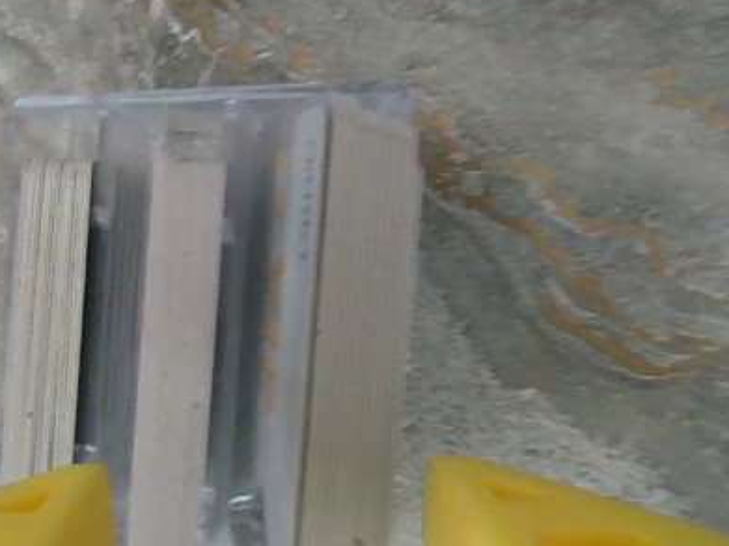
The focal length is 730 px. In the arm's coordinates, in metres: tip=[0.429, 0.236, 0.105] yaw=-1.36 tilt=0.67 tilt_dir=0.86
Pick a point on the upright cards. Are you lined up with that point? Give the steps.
Upright cards: pixel (204, 330)
Spot straight below the gripper: (302, 472)
Gap right in the picture: about -0.022 m
Gap up in the picture: about 0.019 m
Picture right, in the arm's axes = (cos(yaw), sin(yaw)) = (cos(-1.36), sin(-1.36)) = (0.209, -0.978)
Picture up, in the arm's axes = (-sin(yaw), cos(yaw)) = (0.978, 0.209)
Move = gap right * picture right + gap up * picture up = -0.022 * (0.209, -0.978) + 0.019 * (0.978, 0.209) = (0.014, 0.025) m
Goal = tip + move = (0.429, 0.236) + (0.014, 0.025) = (0.443, 0.261) m
Length of the move = sqrt(0.014^2 + 0.025^2) = 0.029 m
Lined up (within 0.02 m)? 0.029 >= 0.02, so no
